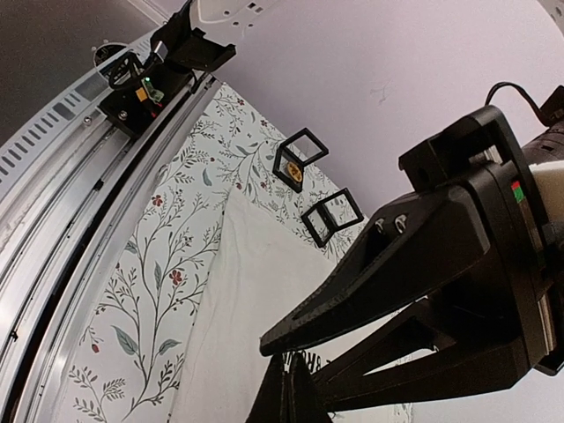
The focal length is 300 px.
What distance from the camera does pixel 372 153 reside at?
0.683m

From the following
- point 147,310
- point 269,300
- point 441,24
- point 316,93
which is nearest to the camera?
point 147,310

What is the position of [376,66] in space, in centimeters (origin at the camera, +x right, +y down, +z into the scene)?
(18.3, -28.2, 52.6)

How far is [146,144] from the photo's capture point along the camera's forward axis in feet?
1.155

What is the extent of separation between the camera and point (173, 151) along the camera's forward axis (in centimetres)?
38.0

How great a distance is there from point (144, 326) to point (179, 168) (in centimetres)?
20.5

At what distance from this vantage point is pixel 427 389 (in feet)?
0.248

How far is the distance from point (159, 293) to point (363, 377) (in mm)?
254

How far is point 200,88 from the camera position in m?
0.477

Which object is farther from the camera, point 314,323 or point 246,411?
point 246,411

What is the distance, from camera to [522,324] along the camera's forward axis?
6.6cm

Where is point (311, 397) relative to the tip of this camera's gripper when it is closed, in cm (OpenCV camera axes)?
(0.6, -0.6, -2.8)

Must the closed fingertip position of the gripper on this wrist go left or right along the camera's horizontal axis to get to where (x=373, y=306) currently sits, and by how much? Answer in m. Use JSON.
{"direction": "right", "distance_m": 0.024}

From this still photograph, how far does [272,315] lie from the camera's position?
39.2cm

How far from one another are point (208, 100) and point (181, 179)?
18.5 centimetres

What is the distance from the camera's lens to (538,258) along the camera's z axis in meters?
0.067

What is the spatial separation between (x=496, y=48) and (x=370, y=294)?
637mm

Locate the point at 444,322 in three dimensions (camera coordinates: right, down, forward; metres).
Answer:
(0.064, 0.044, 0.102)

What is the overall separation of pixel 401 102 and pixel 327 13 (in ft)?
0.789

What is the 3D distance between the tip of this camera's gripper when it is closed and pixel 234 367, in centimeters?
26.2

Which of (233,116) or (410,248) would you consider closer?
(410,248)

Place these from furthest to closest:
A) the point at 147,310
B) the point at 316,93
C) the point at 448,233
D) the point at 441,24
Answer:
the point at 316,93, the point at 441,24, the point at 147,310, the point at 448,233

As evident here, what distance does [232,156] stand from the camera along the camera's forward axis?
468 mm

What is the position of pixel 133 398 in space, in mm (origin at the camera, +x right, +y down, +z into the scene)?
(-139, 175, 217)

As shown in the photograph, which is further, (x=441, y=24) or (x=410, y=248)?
(x=441, y=24)

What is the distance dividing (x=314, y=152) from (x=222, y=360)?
476mm

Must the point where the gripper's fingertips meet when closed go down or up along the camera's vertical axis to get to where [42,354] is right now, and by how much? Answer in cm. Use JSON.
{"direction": "down", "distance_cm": 6.9}
